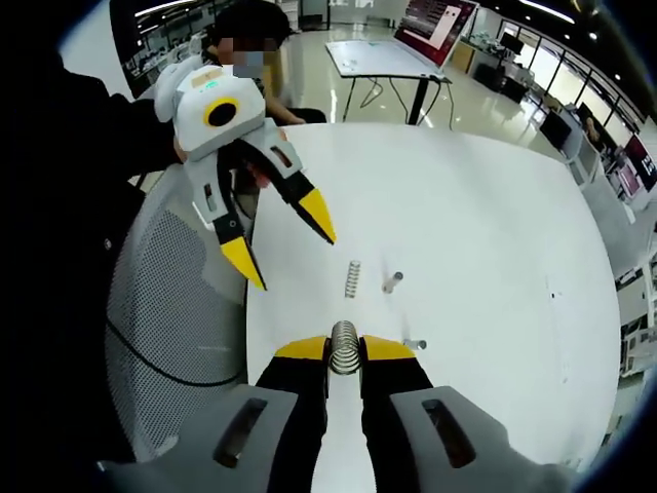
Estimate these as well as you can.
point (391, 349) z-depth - 9.0 cm
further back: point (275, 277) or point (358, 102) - point (358, 102)
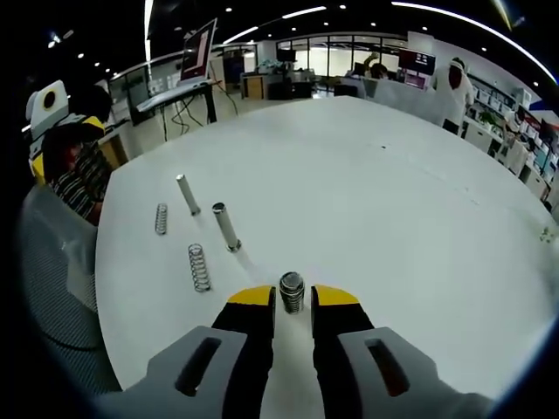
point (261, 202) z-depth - 24.3 cm
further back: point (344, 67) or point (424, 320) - point (344, 67)
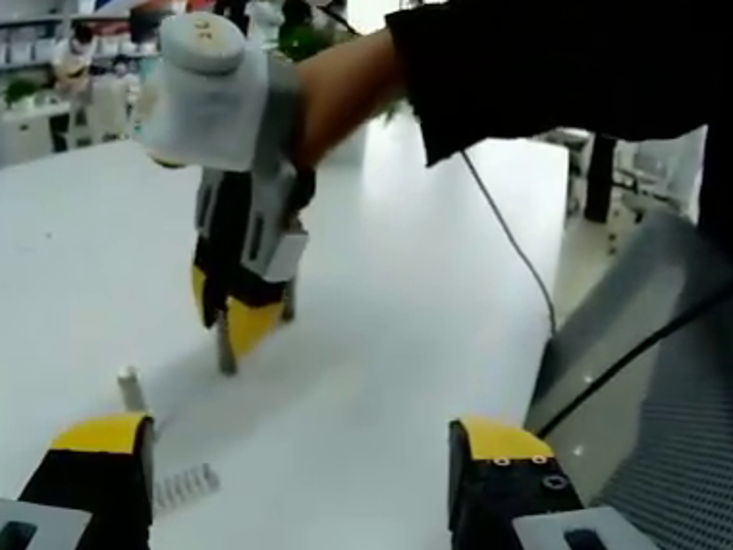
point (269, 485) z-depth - 21.2 cm
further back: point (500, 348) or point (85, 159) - point (85, 159)
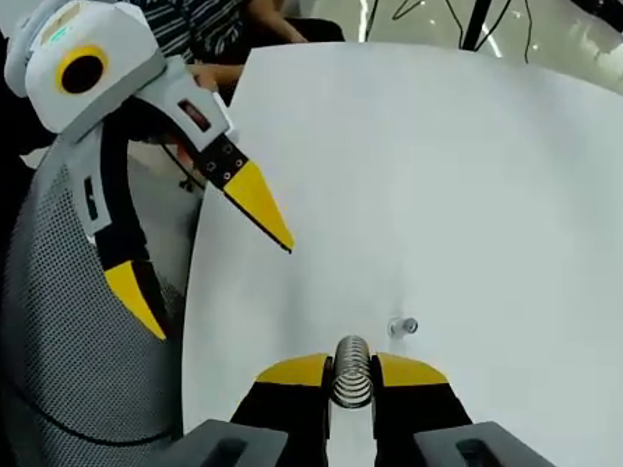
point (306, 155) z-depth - 32.0 cm
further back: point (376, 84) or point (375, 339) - point (376, 84)
